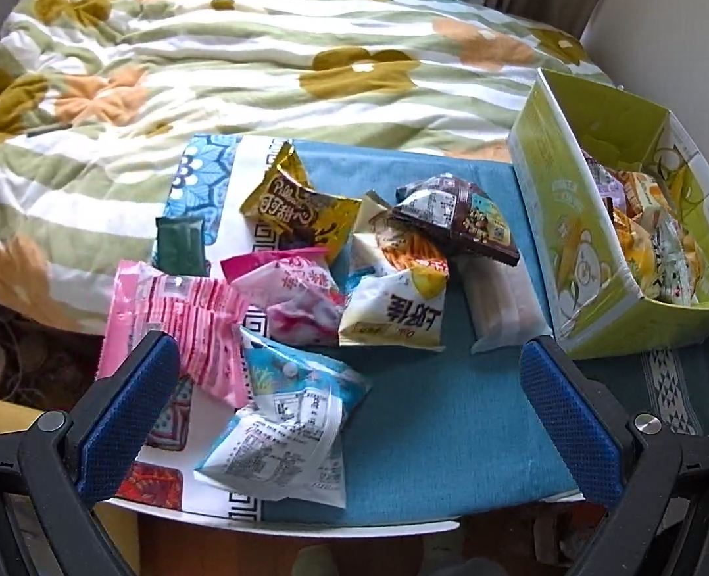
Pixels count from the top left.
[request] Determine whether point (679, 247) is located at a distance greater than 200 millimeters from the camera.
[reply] yes
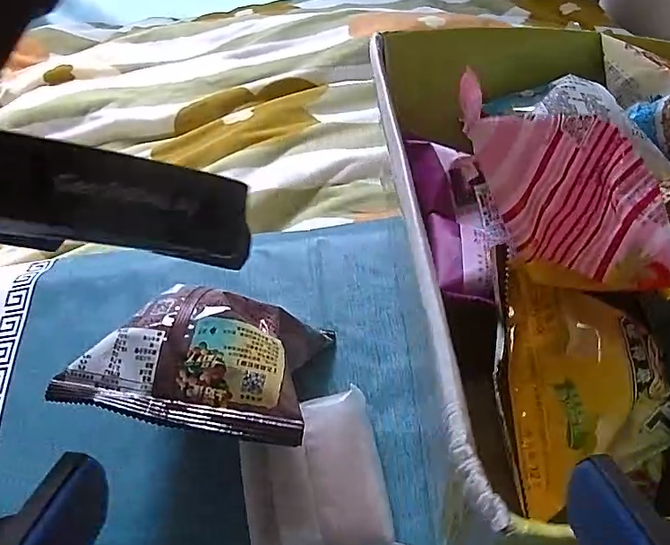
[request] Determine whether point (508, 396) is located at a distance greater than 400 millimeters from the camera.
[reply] no
